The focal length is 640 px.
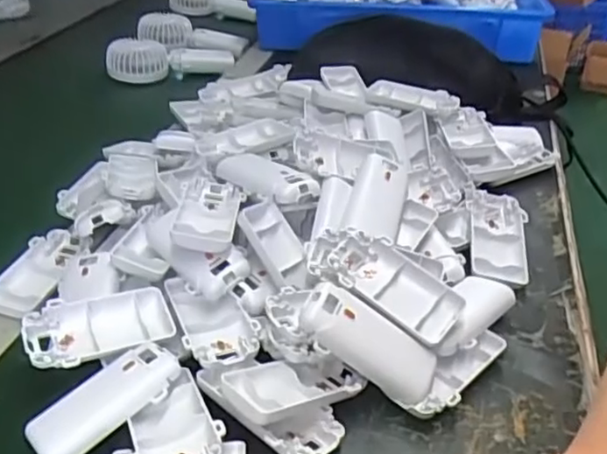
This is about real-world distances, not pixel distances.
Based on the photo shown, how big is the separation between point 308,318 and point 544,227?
29.2 centimetres

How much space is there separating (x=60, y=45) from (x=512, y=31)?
78.5 centimetres

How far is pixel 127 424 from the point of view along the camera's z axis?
0.377 metres

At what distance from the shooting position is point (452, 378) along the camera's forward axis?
1.404 ft

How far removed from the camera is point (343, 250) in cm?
46.7

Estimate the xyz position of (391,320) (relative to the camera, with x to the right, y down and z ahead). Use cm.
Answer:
(5.8, 6.1, 42.4)

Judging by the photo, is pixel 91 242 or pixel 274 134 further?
pixel 274 134

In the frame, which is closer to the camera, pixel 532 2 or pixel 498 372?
pixel 498 372

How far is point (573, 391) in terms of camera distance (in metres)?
0.430

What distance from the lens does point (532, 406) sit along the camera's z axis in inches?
16.49

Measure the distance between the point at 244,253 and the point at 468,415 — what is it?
0.623ft

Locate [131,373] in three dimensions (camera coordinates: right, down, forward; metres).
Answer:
(-0.106, 0.091, 0.393)

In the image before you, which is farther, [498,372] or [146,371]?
[498,372]

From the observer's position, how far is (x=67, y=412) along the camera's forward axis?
1.257ft

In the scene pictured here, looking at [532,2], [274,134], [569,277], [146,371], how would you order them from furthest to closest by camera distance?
1. [532,2]
2. [274,134]
3. [569,277]
4. [146,371]

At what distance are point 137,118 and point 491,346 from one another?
0.985 meters

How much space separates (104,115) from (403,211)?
2.999ft

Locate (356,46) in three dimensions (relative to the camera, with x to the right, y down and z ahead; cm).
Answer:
(6.7, -22.8, 81.1)

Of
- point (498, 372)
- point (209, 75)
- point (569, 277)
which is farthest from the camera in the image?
point (209, 75)

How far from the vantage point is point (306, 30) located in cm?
107.6

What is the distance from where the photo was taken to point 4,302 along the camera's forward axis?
47.6 centimetres

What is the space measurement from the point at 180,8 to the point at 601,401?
118.3 cm

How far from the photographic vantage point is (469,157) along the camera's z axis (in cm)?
61.7
